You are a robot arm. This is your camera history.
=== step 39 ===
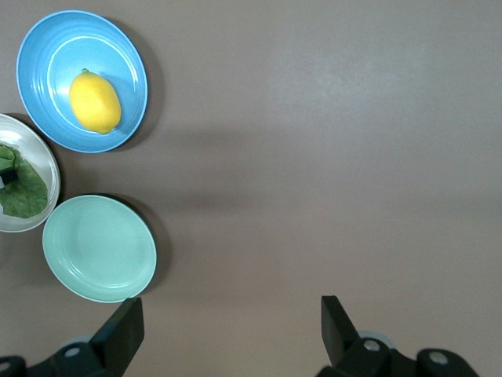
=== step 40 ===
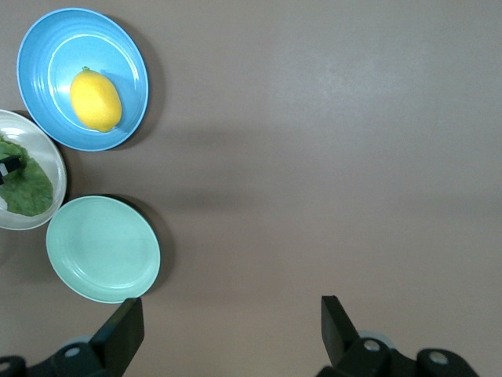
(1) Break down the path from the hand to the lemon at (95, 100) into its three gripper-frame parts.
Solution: Roughly 19.9 cm to the left, 15.1 cm up and 26.4 cm forward.
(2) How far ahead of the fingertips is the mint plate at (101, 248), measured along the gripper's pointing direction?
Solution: Close to 35.6 cm.
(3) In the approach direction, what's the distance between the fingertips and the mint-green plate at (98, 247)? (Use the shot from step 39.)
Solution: About 35.5 cm.
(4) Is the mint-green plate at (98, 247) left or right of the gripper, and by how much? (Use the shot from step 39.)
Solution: 25.4 cm to the left or so.
